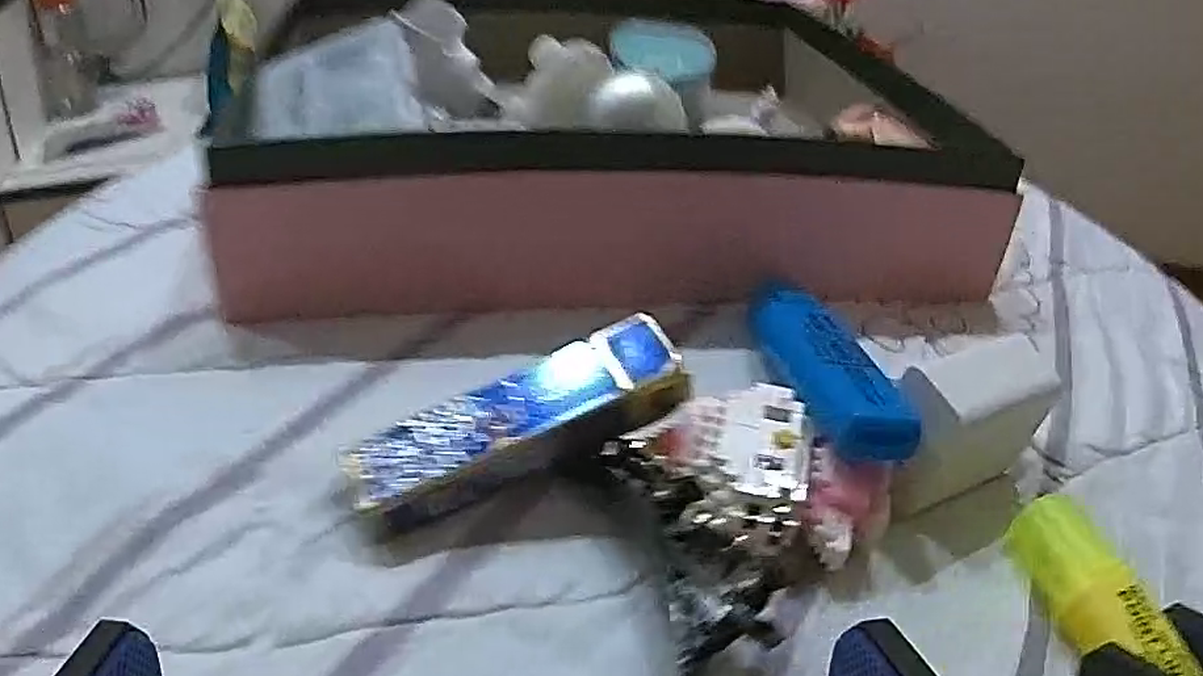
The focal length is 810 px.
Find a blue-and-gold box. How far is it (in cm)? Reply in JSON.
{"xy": [515, 423], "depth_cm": 17.7}
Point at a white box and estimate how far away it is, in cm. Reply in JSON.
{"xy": [975, 410], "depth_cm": 16.3}
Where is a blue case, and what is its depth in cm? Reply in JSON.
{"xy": [830, 370], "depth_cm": 18.3}
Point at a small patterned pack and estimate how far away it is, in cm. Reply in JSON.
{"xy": [751, 456], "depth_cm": 17.1}
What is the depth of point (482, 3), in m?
0.40
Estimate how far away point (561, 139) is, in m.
0.22
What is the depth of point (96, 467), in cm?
19.0
